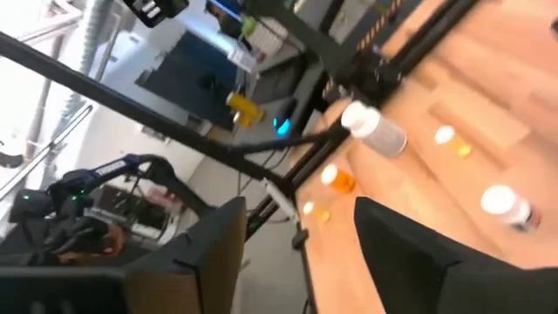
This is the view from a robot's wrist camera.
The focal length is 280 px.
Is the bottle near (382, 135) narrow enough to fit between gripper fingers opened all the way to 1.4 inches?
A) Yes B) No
B)
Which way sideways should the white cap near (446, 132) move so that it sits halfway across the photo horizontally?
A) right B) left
B)
